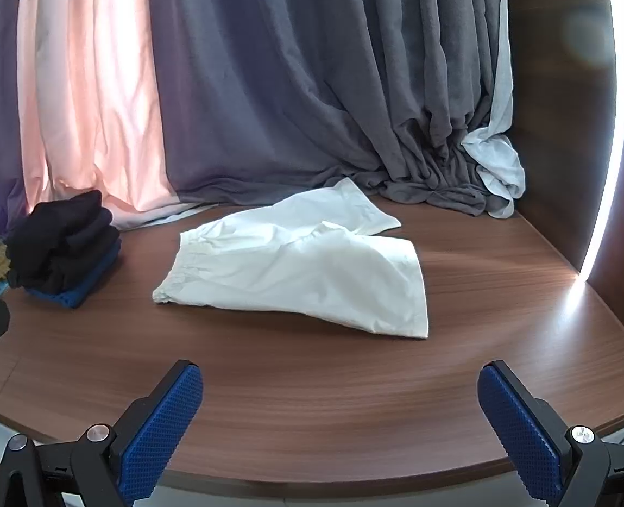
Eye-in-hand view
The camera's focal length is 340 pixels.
<question>From the camera's point of view, is the point at (x=136, y=319) or the point at (x=131, y=266) farther away? Format: JSON</question>
<answer>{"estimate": "point at (x=131, y=266)"}</answer>
<question>In this image, which is closer: the point at (x=56, y=191) or the white pants located at (x=303, y=262)? Format: JSON</question>
<answer>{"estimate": "white pants located at (x=303, y=262)"}</answer>
<question>Check whether the distance from the camera to the point at (x=174, y=251) is below 40cm. Format: JSON</question>
<answer>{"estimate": false}</answer>
